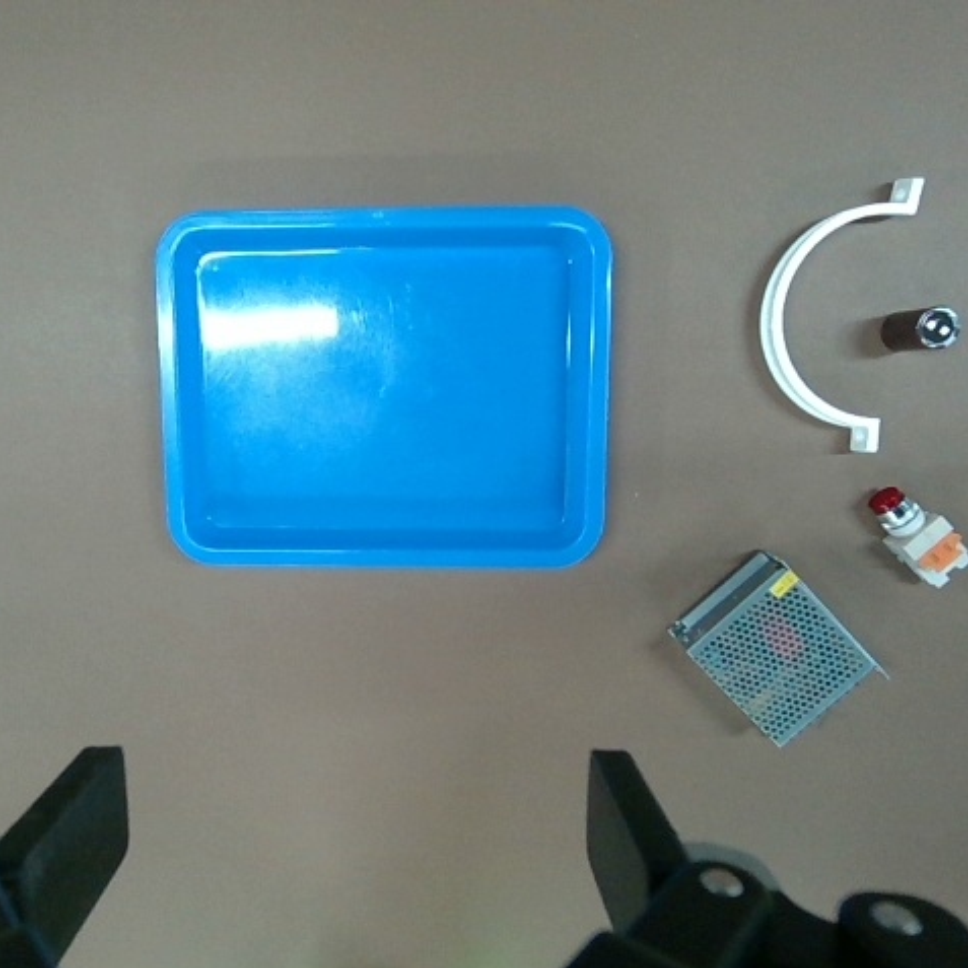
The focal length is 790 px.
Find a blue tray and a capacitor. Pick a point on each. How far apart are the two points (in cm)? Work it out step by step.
Blue tray: pixel (386, 388), depth ≈ 61.0 cm
Capacitor: pixel (920, 325), depth ≈ 54.6 cm
Offset across the image ≈ 37.7 cm
Depth offset = 61.0 − 54.6 = 6.4 cm
Total distance = √(offset across the image² + depth offset²) = √(37.7² + 6.4²) = 38.2 cm
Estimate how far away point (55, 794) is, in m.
0.129
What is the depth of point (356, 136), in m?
0.585
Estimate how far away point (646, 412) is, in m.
0.607
